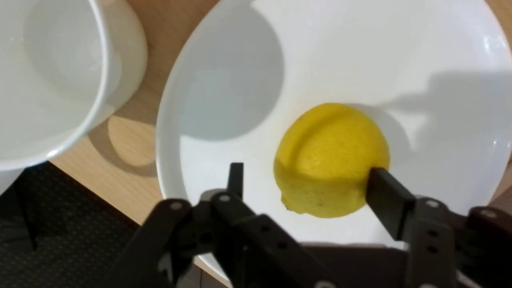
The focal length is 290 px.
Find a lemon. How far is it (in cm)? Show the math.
Pixel: (332, 152)
Opposite edges: (296, 212), (362, 112)
Size in the image = √((362 - 296)² + (212 - 112)²) = 120 px
Physical size ≈ 7.6 cm
Depth = focal length × physical size / size in the image = 290 × 7.6 / 120 = 18.4 cm
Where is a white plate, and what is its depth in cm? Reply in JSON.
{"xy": [399, 44], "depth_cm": 20.3}
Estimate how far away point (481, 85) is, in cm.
21.2
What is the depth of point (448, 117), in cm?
22.1
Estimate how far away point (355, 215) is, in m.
0.243
